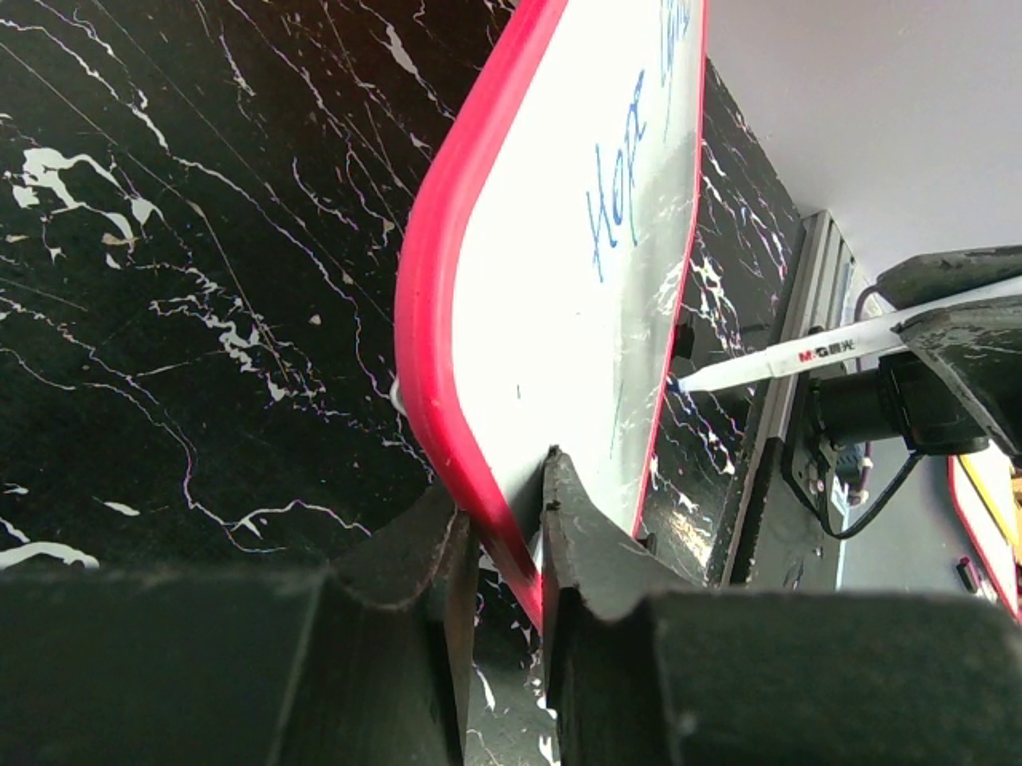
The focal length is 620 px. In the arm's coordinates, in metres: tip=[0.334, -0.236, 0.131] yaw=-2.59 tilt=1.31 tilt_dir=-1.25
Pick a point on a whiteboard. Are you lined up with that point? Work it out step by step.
Whiteboard: pixel (551, 227)
Going straight down, the gripper lands at: (298, 523)
Error right in the picture ≈ -0.019 m (measured parallel to the ground, though from here the point appears right of the landing spot)
Error up in the picture ≈ 0.040 m
Picture right, in the arm's axes = (cos(yaw), sin(yaw)) = (cos(-2.59), sin(-2.59)) = (-0.852, -0.524)
Picture up, in the arm's axes = (-sin(yaw), cos(yaw)) = (0.524, -0.852)
Move = error right × picture right + error up × picture up = -0.019 × (-0.852, -0.524) + 0.040 × (0.524, -0.852) = (0.037, -0.024) m
Target = tip + move = (0.334, -0.236) + (0.037, -0.024) = (0.371, -0.260) m
Distance to move = √(0.037² + (-0.024)²) = 0.044 m
Lined up (within 0.02 m)? 0.044 ≥ 0.02, so no
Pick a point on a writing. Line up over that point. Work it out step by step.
Writing: pixel (609, 214)
Going straight down, the gripper lands at: (298, 523)
Error right in the picture ≈ 0.023 m
Error up in the picture ≈ 0.074 m
Picture right, in the arm's axes = (cos(yaw), sin(yaw)) = (cos(-2.59), sin(-2.59)) = (-0.852, -0.524)
Picture up, in the arm's axes = (-sin(yaw), cos(yaw)) = (0.524, -0.852)
Move = error right × picture right + error up × picture up = 0.023 × (-0.852, -0.524) + 0.074 × (0.524, -0.852) = (0.019, -0.075) m
Target = tip + move = (0.334, -0.236) + (0.019, -0.075) = (0.353, -0.311) m
Distance to move = √(0.019² + (-0.075)²) = 0.077 m
Lined up before the move (within 0.02 m)? 0.077 ≥ 0.02, so no
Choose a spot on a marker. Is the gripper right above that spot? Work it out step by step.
Marker: pixel (871, 335)
Going straight down, the gripper lands at: (298, 523)
Error right in the picture ≈ 0.087 m
Error up in the picture ≈ 0.042 m
Picture right, in the arm's axes = (cos(yaw), sin(yaw)) = (cos(-2.59), sin(-2.59)) = (-0.852, -0.524)
Picture up, in the arm's axes = (-sin(yaw), cos(yaw)) = (0.524, -0.852)
Move = error right × picture right + error up × picture up = 0.087 × (-0.852, -0.524) + 0.042 × (0.524, -0.852) = (-0.052, -0.081) m
Target = tip + move = (0.334, -0.236) + (-0.052, -0.081) = (0.282, -0.317) m
Distance to move = √((-0.052)² + (-0.081)²) = 0.096 m
Lined up (within 0.02 m)? 0.096 ≥ 0.02, so no
